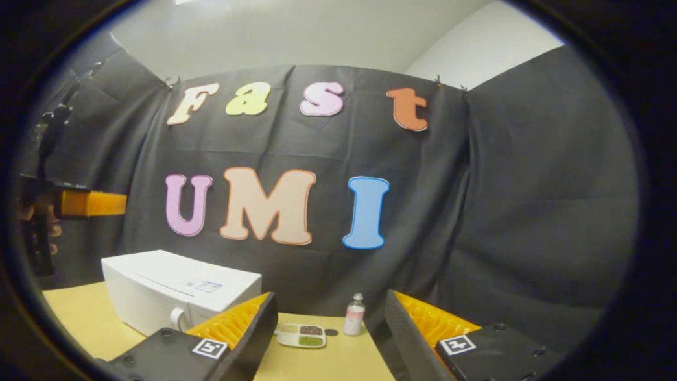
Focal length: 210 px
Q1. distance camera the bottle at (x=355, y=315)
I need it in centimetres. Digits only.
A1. 60

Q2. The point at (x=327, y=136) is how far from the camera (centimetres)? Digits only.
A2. 84

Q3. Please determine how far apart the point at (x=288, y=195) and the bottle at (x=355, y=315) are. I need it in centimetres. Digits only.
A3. 56

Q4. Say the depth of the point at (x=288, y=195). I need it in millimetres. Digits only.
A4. 788

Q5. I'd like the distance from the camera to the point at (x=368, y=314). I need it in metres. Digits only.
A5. 0.73

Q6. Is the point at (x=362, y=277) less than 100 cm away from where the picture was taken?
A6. yes

